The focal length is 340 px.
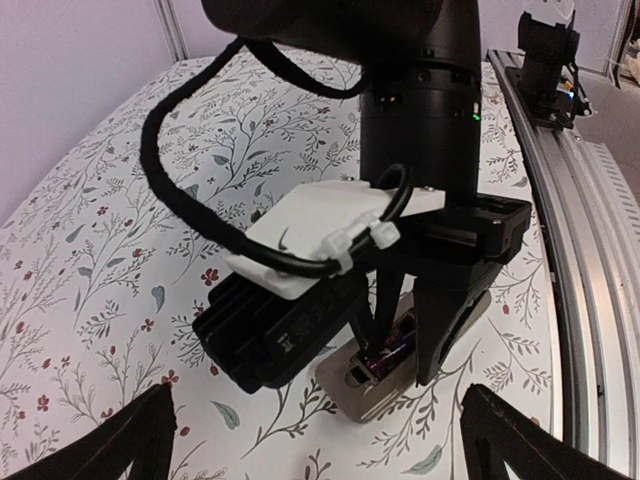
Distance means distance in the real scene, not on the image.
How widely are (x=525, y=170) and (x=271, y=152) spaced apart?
29.0 centimetres

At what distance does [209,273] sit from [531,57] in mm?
509

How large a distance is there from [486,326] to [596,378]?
0.101 meters

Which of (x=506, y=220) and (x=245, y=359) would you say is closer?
(x=245, y=359)

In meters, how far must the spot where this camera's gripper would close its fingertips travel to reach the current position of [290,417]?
0.123

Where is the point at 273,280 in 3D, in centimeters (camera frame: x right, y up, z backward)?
(-1.2, -1.2, -8.9)

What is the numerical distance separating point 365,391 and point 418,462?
58mm

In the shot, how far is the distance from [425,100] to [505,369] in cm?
18.4

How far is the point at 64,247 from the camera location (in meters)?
0.326

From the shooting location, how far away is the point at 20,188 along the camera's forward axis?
1.371 ft

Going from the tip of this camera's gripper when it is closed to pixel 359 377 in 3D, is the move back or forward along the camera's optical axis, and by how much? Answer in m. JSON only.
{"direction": "forward", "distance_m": 0.096}

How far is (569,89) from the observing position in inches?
16.41

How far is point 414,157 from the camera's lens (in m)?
0.129

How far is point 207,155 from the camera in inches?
15.81

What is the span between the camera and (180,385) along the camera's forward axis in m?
0.216

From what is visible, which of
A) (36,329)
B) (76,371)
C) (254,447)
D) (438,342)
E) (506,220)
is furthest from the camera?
(36,329)

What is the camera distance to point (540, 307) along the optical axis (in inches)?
8.69

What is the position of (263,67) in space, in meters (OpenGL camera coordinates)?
(-0.100, 0.314, -0.581)

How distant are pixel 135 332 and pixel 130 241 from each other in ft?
0.364

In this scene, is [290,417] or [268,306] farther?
[290,417]

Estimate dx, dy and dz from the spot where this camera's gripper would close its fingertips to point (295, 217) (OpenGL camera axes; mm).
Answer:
(-7, 57, -12)

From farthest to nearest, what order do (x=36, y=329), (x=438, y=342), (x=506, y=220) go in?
1. (x=36, y=329)
2. (x=438, y=342)
3. (x=506, y=220)

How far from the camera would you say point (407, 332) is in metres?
0.209

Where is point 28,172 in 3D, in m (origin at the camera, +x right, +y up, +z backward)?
(-0.490, 0.107, -0.429)

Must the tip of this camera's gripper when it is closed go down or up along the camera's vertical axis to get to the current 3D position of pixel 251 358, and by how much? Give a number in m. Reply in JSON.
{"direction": "up", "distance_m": 0.019}

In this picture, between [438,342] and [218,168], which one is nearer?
[438,342]

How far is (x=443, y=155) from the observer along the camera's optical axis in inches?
4.99
